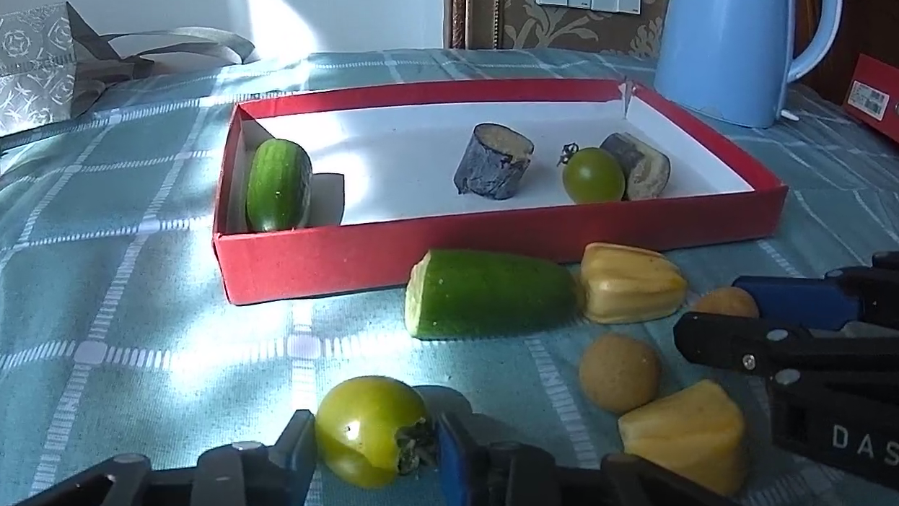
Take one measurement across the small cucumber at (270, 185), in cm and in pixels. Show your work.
Physical span ≈ 3.1 cm
Opposite edges: (246, 182), (309, 190)
Apparent span = sqrt((309 - 246)^2 + (190 - 182)^2) = 64 px
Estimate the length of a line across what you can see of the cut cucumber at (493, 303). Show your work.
Physical span ≈ 3.2 cm
Opposite edges: (493, 252), (493, 337)
Apparent span = 337 - 252 = 85 px
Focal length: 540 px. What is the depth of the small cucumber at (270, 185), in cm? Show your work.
Depth = focal length * physical span / apparent span = 540 * 3.1 / 64 = 26.2 cm
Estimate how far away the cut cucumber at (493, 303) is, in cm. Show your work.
Depth = focal length * physical span / apparent span = 540 * 3.2 / 85 = 20.3 cm
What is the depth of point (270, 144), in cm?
27.8
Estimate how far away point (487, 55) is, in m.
0.593
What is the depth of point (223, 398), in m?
0.186
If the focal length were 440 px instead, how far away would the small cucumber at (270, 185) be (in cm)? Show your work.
Depth = focal length * physical span / apparent span = 440 * 3.1 / 64 = 21.3 cm
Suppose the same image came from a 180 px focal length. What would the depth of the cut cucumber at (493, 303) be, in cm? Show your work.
Depth = focal length * physical span / apparent span = 180 * 3.2 / 85 = 6.8 cm
